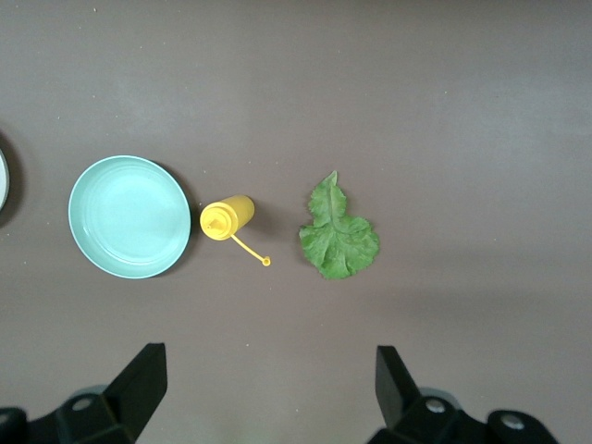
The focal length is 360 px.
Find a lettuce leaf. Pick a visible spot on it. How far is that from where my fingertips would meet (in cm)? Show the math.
Where the fingertips would meet: at (274, 353), depth ~ 16.4 cm
Lettuce leaf: at (337, 237), depth ~ 57.0 cm
Forward = object depth - fingertip depth = 57.0 - 16.4 = 40.6 cm
Right of the fingertips ~ 7.3 cm
Down from the fingertips ~ -3.8 cm
Distance = sqrt(forward**2 + right**2 + down**2) = sqrt(40.6**2 + 7.3**2 + (-3.8)**2) = 41.4 cm
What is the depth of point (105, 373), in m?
0.641
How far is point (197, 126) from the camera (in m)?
0.561
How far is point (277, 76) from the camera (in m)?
0.544
